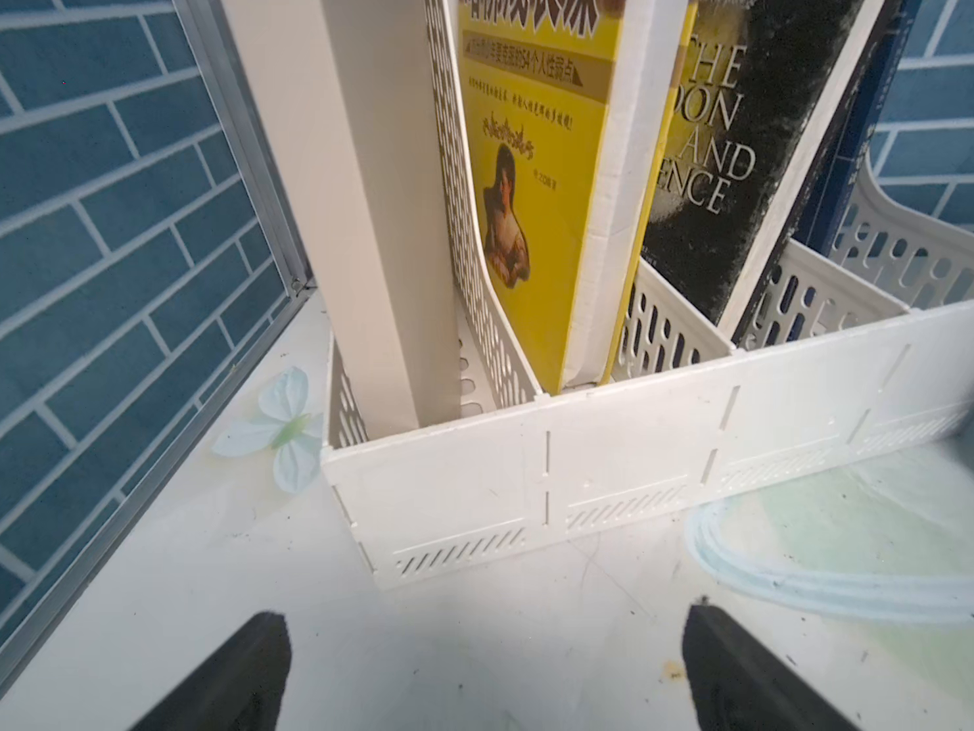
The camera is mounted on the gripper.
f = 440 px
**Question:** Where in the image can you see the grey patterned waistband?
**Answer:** Not found.

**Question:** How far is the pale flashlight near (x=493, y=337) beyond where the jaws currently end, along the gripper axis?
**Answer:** Not found.

**Question:** Point to the white file rack, then give the depth in millimetres.
**Answer:** (x=552, y=462), 182 millimetres

